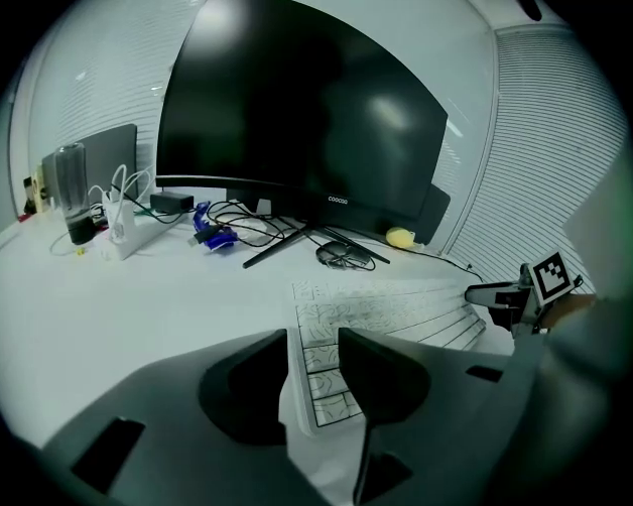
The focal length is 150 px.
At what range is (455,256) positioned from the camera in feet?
2.135

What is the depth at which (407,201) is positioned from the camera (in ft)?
1.220

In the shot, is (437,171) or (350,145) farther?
(437,171)

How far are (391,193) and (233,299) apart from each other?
15.44 inches

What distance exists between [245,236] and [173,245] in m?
0.133

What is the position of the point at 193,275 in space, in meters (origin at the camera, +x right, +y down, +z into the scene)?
(-0.168, 0.031, 0.172)

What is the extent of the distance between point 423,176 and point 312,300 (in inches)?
17.79

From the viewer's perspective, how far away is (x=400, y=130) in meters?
0.268

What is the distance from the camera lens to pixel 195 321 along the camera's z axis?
0.124 m

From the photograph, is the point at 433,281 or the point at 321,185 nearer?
the point at 321,185

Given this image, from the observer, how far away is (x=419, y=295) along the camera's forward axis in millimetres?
248

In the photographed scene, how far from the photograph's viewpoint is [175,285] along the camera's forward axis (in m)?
0.149

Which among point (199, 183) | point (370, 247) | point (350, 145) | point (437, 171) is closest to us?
point (199, 183)

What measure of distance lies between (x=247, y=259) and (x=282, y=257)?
0.197 feet

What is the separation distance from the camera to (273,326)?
145 millimetres

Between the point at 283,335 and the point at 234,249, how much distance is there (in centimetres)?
20.9

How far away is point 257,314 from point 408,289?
0.260 metres

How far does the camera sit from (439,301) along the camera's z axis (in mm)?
243

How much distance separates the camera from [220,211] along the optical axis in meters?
0.313

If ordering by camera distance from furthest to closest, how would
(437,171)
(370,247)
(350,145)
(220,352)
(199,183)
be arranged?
(437,171) → (370,247) → (350,145) → (199,183) → (220,352)

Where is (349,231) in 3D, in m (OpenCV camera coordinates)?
(0.104, -0.069, 0.476)

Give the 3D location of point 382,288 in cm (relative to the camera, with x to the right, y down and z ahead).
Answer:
(11.2, 6.0, 24.2)

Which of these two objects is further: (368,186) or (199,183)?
(368,186)
